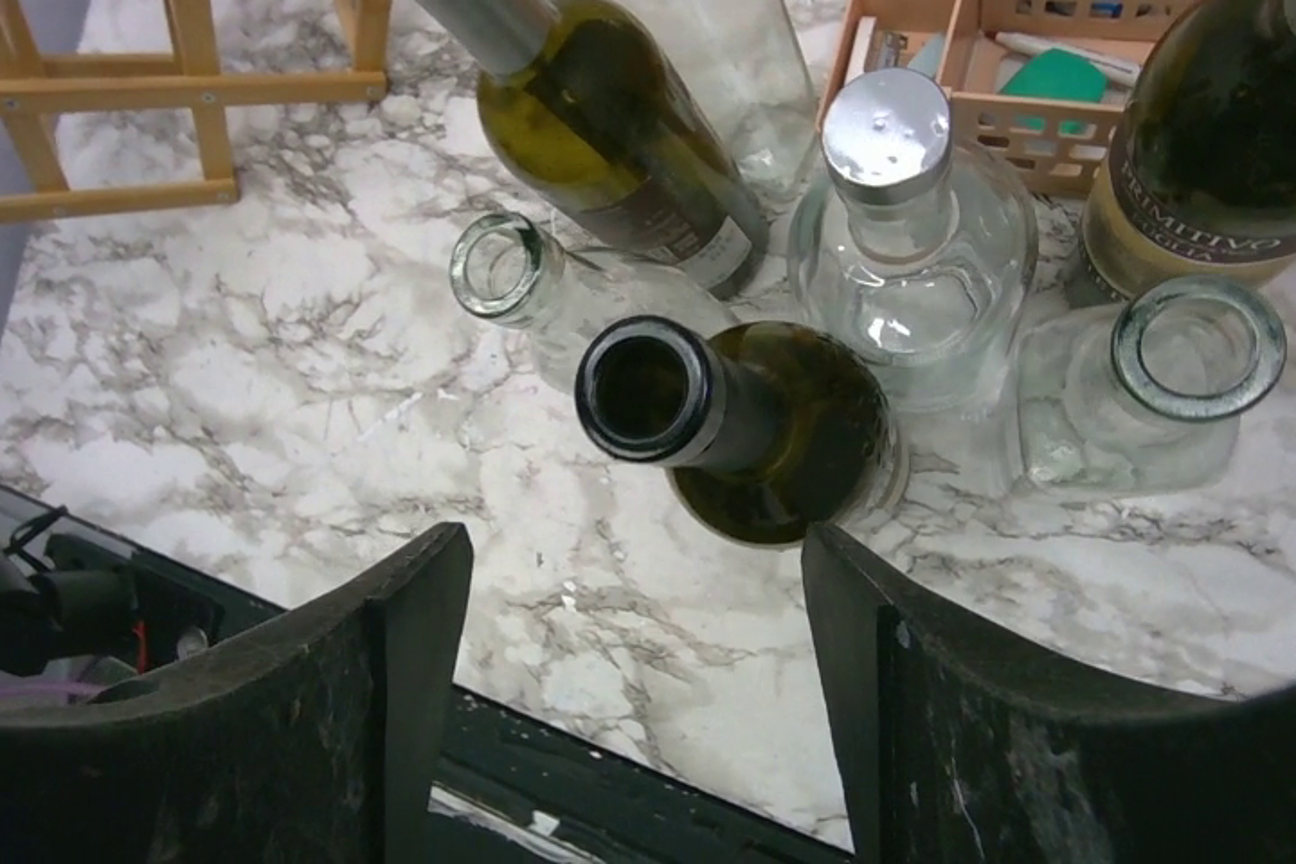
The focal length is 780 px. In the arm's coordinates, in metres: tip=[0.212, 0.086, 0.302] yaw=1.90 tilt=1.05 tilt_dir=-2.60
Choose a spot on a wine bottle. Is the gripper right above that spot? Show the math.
Wine bottle: pixel (1269, 135)
Spot straight below the gripper: (760, 538)
Offset right in the picture ≈ 0.138 m
Offset up in the picture ≈ 0.101 m
Picture right, in the arm's axes = (cos(yaw), sin(yaw)) = (cos(1.90), sin(1.90)) = (-0.323, 0.946)
Picture up, in the arm's axes = (-sin(yaw), cos(yaw)) = (-0.946, -0.323)
Move = offset right * picture right + offset up * picture up = 0.138 * (-0.323, 0.946) + 0.101 * (-0.946, -0.323) = (-0.140, 0.098) m
New position = tip + move = (0.212, 0.086) + (-0.140, 0.098) = (0.072, 0.184) m
Length of the move = sqrt((-0.140)^2 + 0.098^2) = 0.171 m
Lined up (within 0.02 m)? 0.171 >= 0.02, so no
